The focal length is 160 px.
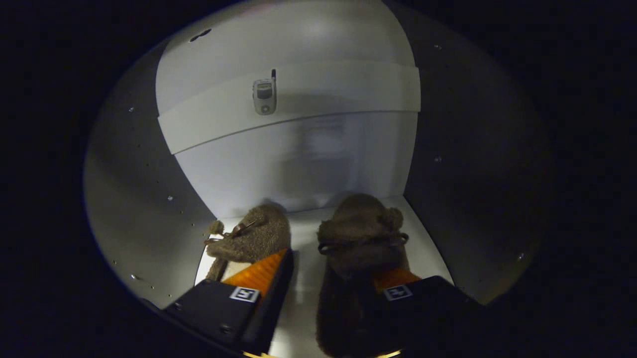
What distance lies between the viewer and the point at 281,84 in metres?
0.13

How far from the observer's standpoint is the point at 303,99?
0.487 ft

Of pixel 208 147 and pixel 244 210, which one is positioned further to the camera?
pixel 244 210

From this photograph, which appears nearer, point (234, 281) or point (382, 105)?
point (234, 281)

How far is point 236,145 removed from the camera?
0.17 meters

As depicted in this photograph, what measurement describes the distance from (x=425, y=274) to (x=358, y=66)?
28.6cm

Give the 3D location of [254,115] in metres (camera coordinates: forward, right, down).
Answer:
(0.153, -0.075, -0.089)

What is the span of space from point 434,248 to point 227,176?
312mm

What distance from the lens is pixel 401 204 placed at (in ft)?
0.82

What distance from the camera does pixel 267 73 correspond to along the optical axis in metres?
0.12

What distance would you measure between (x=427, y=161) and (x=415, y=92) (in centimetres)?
10.4

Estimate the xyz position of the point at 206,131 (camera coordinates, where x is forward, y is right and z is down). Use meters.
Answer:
(0.153, -0.143, -0.076)

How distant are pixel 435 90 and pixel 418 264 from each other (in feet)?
0.78

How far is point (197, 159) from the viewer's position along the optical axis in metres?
0.18

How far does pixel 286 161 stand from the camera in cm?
19.9

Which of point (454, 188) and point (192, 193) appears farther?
point (192, 193)

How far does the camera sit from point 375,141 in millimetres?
191
